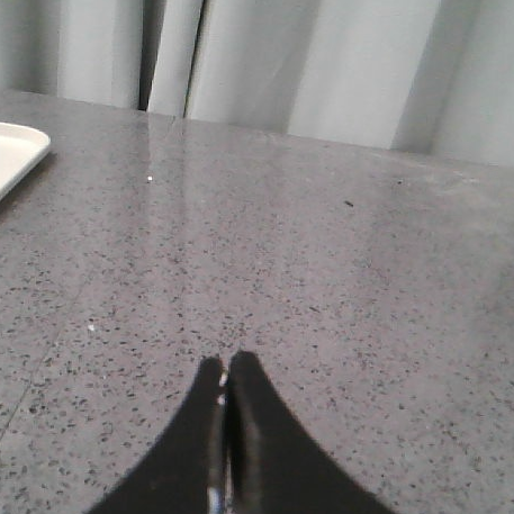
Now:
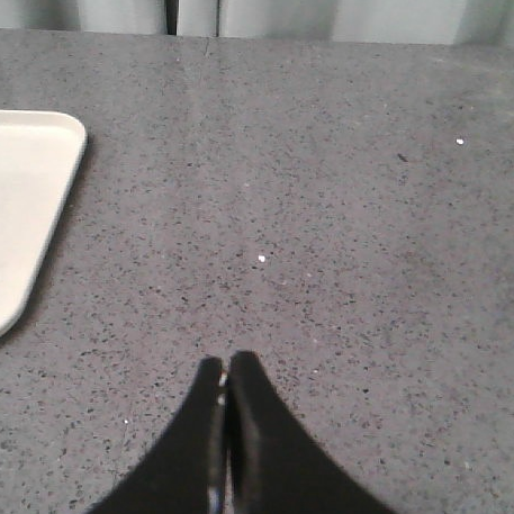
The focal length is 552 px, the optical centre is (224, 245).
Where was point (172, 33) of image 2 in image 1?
[143, 109]
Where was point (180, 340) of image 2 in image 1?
[122, 291]
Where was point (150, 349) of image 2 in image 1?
[87, 293]
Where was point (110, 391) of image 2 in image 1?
[37, 319]
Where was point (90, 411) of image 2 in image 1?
[10, 331]
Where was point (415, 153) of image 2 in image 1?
[361, 202]
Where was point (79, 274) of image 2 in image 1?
[20, 235]
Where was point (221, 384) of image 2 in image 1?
on the gripper
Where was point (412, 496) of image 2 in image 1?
[366, 430]
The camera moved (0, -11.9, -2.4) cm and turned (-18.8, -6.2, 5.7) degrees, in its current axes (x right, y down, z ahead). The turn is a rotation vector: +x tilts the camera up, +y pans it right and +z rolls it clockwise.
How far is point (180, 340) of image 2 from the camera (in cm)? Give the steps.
Match in image 1: (122, 291)
Lens distortion: small
Without the rotation = (122, 291) rotated by (18.8, 6.2, -5.7) degrees = (177, 115)
Disparity in y = 115 - 340 = -225 px
Pixels from centre = 115 - 245 = -130 px
Depth = (focal length × move down - pixels from centre × move ahead) / disparity = (552 × (-11.9) - (-130) × (-2.4)) / (-225) = (-6568.8 - 312) / (-225) = -6880.8 / (-225) = 30.6 cm
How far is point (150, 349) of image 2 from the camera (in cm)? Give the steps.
Match in image 1: (87, 293)
Lens distortion: small
Without the rotation = (87, 293) rotated by (18.8, 6.2, -5.7) degrees = (143, 121)
Disparity in y = 121 - 349 = -228 px
Pixels from centre = 121 - 245 = -124 px
Depth = (focal length × move down - pixels from centre × move ahead) / disparity = (552 × (-11.9) - (-124) × (-2.4)) / (-228) = (-6568.8 - 297.6) / (-228) = -6866.4 / (-228) = 30.1 cm
